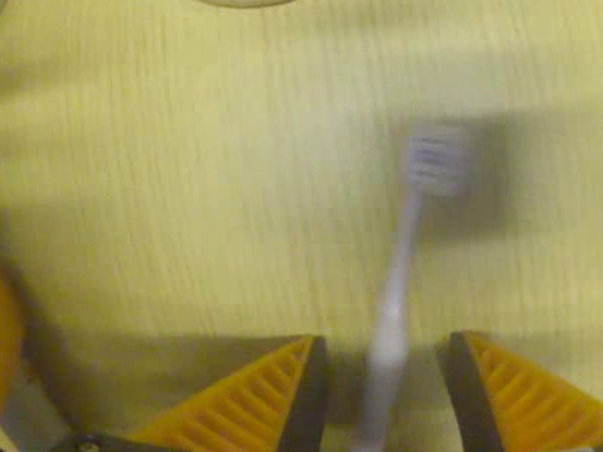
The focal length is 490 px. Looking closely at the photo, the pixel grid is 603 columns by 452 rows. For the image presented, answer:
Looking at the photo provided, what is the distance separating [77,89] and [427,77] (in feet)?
0.399

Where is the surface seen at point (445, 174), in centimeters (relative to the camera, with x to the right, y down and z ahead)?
(4.2, -1.7, 13.5)

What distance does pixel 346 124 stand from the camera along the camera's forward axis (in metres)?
0.138

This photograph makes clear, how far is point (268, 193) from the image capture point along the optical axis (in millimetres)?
146

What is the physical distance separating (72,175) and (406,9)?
131 mm

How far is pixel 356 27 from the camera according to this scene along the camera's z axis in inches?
5.18

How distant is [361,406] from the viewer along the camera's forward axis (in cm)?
15.3

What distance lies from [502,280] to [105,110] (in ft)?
0.474

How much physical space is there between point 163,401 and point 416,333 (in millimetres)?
99

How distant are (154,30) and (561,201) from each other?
0.479ft

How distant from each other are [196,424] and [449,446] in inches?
3.81

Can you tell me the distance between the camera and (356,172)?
140 mm

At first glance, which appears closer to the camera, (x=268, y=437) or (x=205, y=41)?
(x=268, y=437)

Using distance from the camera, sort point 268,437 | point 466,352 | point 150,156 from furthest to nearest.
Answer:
point 150,156, point 466,352, point 268,437

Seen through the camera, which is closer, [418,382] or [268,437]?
[268,437]

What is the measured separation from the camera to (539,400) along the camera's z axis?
10.1 cm

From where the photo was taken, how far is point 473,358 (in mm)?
125

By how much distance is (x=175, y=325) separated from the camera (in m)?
0.161

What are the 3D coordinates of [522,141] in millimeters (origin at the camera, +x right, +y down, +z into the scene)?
(65, -27, 129)

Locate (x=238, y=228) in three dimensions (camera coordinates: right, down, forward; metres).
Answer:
(-0.020, 0.001, 0.150)

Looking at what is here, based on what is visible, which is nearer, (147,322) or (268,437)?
(268,437)

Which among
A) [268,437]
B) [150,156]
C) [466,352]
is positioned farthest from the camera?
[150,156]

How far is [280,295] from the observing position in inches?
5.95
